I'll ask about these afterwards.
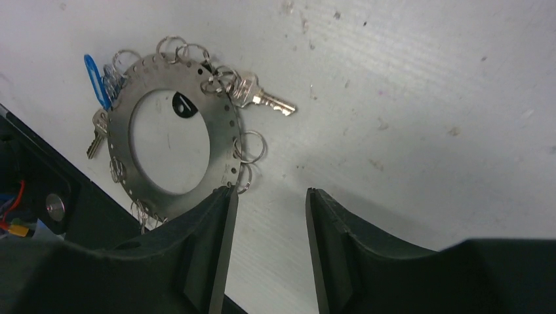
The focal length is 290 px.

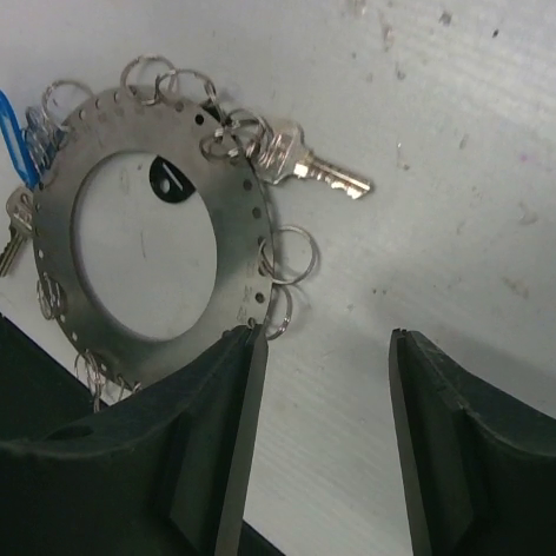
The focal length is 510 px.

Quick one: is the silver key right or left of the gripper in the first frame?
left
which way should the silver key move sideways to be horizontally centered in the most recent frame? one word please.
right
